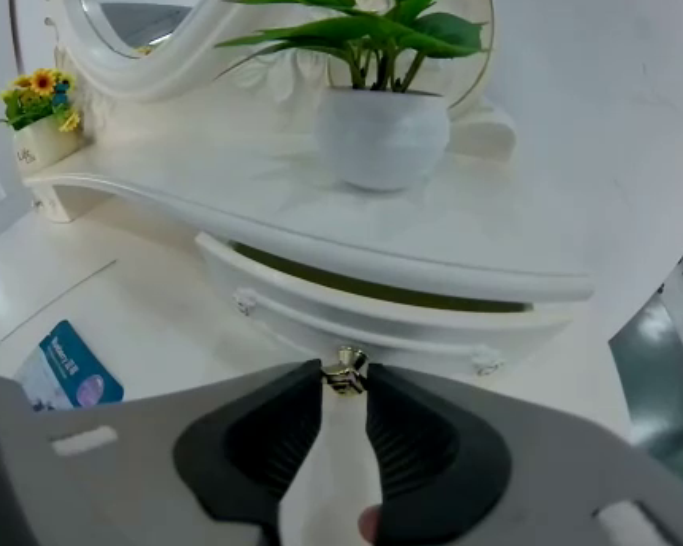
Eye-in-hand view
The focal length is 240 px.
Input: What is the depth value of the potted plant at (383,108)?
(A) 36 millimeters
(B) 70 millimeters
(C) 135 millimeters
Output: (B)
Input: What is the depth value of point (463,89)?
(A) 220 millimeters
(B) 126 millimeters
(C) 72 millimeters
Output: (B)
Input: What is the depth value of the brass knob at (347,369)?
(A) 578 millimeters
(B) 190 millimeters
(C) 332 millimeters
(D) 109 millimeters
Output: (D)
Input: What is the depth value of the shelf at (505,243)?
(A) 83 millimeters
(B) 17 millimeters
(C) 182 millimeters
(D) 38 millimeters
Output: (A)
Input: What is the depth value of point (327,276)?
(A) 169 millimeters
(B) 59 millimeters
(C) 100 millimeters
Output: (C)
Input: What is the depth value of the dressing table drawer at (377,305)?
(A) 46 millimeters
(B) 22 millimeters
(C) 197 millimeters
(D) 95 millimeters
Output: (D)
